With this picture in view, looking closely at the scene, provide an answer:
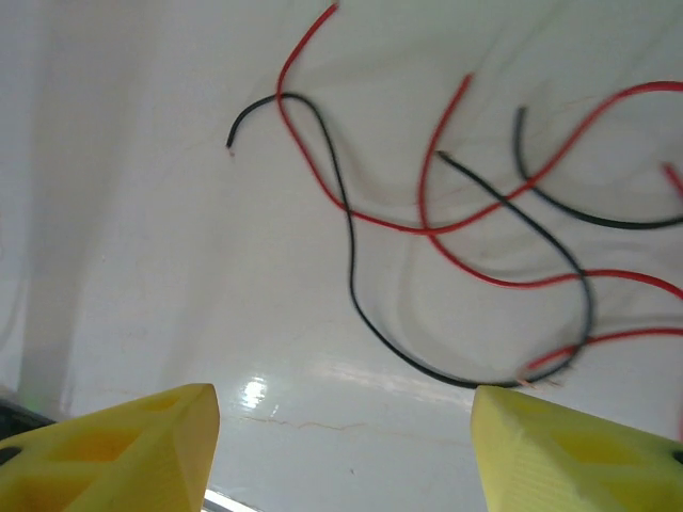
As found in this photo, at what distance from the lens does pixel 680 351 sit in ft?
0.58

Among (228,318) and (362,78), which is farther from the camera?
(228,318)

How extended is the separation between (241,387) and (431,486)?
137mm

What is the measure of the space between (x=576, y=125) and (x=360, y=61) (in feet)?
0.38

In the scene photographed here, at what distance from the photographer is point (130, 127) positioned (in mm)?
318

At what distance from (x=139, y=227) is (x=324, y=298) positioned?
0.552ft

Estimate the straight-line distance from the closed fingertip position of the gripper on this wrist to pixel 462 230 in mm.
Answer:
142

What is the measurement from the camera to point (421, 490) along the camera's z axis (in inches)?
9.23

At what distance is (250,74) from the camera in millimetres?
264

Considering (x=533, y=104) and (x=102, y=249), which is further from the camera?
(x=102, y=249)

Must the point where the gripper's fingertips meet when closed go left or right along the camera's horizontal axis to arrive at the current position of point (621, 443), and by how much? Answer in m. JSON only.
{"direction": "right", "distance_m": 0.045}

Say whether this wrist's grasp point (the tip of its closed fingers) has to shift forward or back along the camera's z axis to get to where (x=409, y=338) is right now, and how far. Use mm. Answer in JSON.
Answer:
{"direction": "forward", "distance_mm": 137}

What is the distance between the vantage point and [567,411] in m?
0.08

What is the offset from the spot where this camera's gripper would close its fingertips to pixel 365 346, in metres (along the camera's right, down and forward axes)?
(0.014, 0.019, 0.149)

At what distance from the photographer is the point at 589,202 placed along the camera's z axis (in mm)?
187

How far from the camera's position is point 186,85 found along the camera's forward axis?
289mm

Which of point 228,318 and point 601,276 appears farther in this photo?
point 228,318

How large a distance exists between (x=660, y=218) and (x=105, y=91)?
373 mm

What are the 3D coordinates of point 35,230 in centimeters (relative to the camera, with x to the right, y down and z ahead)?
(-28.3, -2.3, 38.7)

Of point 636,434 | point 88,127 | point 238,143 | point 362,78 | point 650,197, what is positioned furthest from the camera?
point 88,127

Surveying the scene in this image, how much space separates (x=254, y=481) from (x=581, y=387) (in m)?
0.22

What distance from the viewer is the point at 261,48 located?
0.26m

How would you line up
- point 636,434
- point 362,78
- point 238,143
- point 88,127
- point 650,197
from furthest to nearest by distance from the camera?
1. point 88,127
2. point 238,143
3. point 362,78
4. point 650,197
5. point 636,434

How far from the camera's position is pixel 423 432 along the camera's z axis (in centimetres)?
23.1

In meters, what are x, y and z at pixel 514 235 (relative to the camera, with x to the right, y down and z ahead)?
(0.085, -0.010, 0.202)

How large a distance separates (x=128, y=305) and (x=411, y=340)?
9.22 inches

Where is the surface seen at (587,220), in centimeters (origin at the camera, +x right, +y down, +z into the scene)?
(11.1, -1.6, 18.6)
